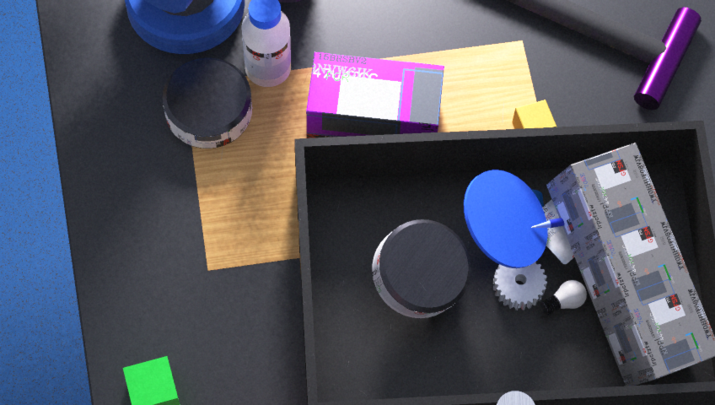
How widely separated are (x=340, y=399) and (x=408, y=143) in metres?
0.242

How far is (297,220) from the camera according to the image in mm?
1473

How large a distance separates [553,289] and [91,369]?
1.414ft

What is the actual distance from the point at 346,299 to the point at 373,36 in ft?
0.934

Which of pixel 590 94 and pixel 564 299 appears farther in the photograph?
pixel 590 94

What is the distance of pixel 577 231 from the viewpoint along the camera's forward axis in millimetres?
1397

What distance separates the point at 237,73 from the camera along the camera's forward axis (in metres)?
1.497

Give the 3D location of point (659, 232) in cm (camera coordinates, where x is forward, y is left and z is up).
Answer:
(135.9, -26.5, -2.6)

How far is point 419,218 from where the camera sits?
147.4 cm

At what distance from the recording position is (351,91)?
1.454 metres

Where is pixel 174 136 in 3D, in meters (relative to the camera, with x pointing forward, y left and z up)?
(1.507, 0.177, 0.064)

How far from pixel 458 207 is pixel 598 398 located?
245 millimetres

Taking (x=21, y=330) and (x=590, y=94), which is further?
(x=21, y=330)

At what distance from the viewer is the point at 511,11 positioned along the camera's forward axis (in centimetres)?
157.5

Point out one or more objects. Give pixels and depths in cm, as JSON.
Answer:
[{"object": "can", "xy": [207, 103], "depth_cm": 148.3}]

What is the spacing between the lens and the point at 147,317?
1.429 metres

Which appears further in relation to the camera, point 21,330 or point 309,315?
point 21,330

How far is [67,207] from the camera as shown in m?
1.473
